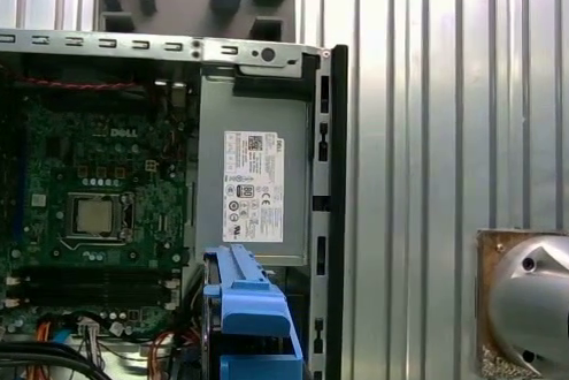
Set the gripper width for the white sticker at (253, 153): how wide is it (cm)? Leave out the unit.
4.1
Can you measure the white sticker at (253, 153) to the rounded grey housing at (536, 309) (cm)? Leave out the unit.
33.2
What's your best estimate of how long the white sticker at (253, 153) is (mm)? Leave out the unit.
76
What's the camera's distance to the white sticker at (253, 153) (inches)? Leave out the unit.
12.6
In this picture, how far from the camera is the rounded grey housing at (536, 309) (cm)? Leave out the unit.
43.1
